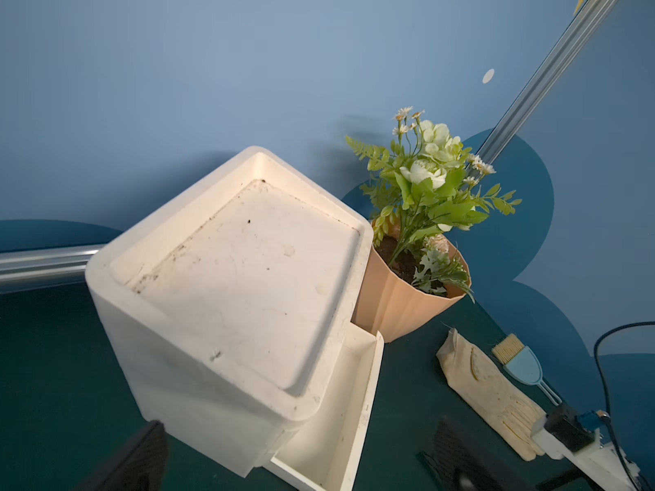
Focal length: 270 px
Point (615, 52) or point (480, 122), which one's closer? point (615, 52)
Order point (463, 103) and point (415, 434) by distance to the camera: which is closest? point (415, 434)
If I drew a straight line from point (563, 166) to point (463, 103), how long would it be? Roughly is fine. around 10 in
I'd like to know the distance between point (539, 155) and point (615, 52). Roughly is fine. around 7 in
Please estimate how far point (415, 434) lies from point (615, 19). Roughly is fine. around 31 in
